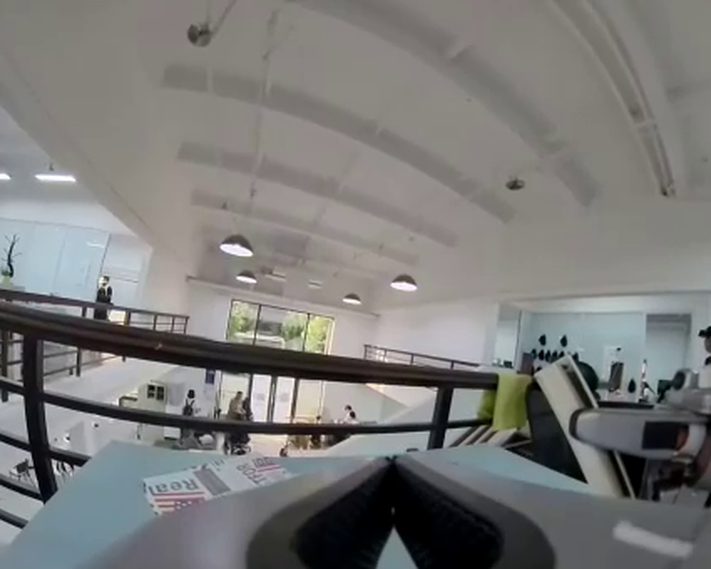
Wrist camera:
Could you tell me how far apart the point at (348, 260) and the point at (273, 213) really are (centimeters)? Roughly 208.2 centimeters
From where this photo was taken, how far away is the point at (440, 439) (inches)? Roughly 32.0 inches
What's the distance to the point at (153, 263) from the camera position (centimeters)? Roughly 388.7 centimeters
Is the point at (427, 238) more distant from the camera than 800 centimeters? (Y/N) N
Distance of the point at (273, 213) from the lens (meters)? Roughly 4.895 meters
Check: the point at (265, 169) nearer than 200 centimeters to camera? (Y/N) N
